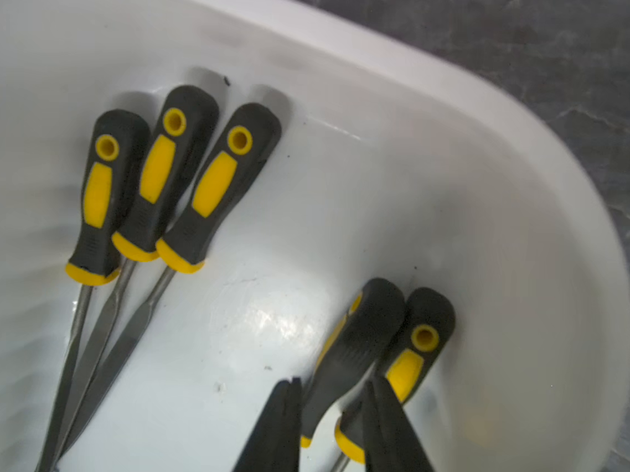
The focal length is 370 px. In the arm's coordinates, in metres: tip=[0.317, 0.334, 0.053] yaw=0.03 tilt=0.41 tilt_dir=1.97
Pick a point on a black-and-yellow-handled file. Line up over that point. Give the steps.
Black-and-yellow-handled file: pixel (359, 339)
Spot straight below the gripper: (346, 347)
Error right in the picture ≈ 0.004 m
Error up in the picture ≈ 0.003 m
Picture right, in the arm's axes = (cos(yaw), sin(yaw)) = (cos(0.03), sin(0.03)) = (1.000, 0.030)
Picture up, in the arm's axes = (-sin(yaw), cos(yaw)) = (-0.030, 1.000)
Move = error right × picture right + error up × picture up = 0.004 × (1.000, 0.030) + 0.003 × (-0.030, 1.000) = (0.004, 0.003) m
Target = tip + move = (0.317, 0.334) + (0.004, 0.003) = (0.321, 0.337) m
Distance to move = √(0.004² + 0.003²) = 0.005 m
Lined up already (within 0.02 m)? 0.005 < 0.02, so yes
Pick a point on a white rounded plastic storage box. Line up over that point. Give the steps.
White rounded plastic storage box: pixel (418, 184)
Spot straight below the gripper: (346, 347)
Error right in the picture ≈ 0.021 m
Error up in the picture ≈ 0.048 m
Picture right, in the arm's axes = (cos(yaw), sin(yaw)) = (cos(0.03), sin(0.03)) = (1.000, 0.030)
Picture up, in the arm's axes = (-sin(yaw), cos(yaw)) = (-0.030, 1.000)
Move = error right × picture right + error up × picture up = 0.021 × (1.000, 0.030) + 0.048 × (-0.030, 1.000) = (0.020, 0.049) m
Target = tip + move = (0.317, 0.334) + (0.020, 0.049) = (0.337, 0.383) m
Distance to move = √(0.020² + 0.049²) = 0.053 m
Lined up already (within 0.02 m)? 0.053 ≥ 0.02, so no
